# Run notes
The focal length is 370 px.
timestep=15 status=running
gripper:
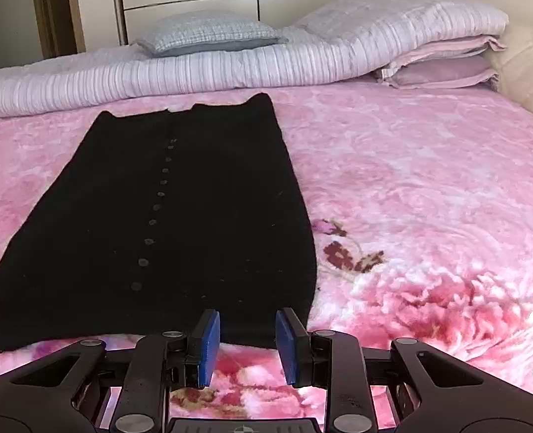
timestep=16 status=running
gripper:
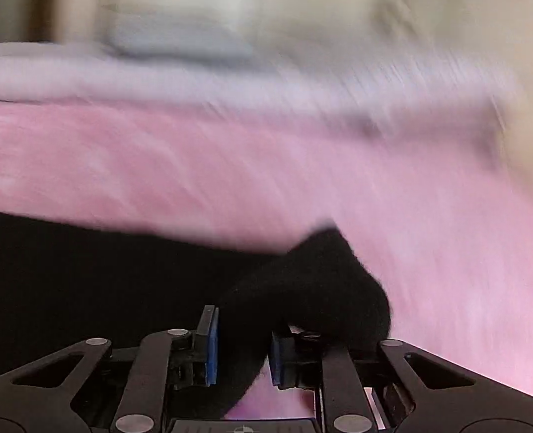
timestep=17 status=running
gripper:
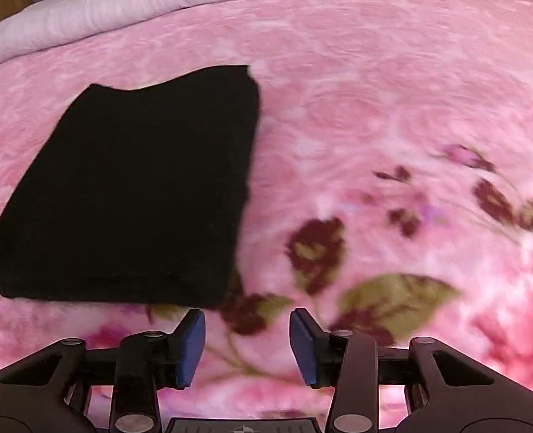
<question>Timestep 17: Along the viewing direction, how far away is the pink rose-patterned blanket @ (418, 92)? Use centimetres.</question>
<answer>38.0 cm.</answer>
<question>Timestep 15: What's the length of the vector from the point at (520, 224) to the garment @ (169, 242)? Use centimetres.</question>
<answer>47.6 cm.</answer>
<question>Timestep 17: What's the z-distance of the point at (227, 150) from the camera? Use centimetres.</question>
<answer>27.9 cm.</answer>
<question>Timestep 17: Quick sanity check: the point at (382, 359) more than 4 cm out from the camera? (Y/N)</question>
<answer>Y.</answer>
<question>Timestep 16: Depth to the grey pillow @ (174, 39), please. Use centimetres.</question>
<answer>86.1 cm.</answer>
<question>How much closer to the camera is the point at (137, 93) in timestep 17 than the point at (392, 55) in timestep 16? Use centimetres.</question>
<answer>55.5 cm.</answer>
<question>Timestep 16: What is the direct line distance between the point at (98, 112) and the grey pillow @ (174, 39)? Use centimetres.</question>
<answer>28.4 cm.</answer>
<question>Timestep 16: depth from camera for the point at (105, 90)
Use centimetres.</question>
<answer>76.9 cm.</answer>
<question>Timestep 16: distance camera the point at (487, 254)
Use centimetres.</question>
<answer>48.5 cm.</answer>
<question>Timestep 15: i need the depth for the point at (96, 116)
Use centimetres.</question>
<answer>90.3 cm.</answer>
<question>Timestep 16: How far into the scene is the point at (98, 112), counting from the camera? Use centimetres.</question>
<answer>76.7 cm.</answer>
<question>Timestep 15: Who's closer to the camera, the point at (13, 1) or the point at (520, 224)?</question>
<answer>The point at (520, 224).</answer>
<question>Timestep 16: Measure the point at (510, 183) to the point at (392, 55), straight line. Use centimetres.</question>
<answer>47.9 cm.</answer>
